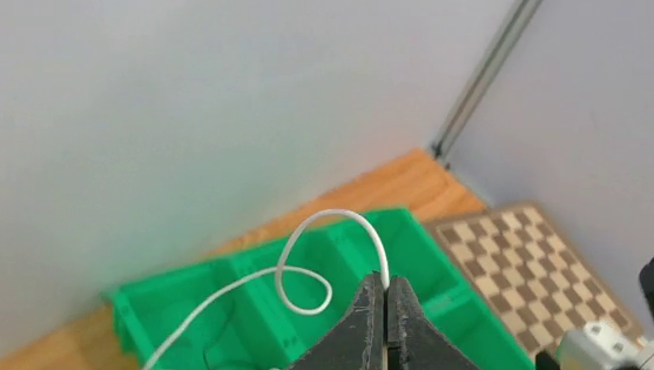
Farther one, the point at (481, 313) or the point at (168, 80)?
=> The point at (481, 313).
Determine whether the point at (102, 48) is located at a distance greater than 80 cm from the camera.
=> No.
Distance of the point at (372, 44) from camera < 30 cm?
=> No.
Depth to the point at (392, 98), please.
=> 70.2 cm.
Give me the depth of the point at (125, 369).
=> 50.1 cm.
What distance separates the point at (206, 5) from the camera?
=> 38.0 cm.
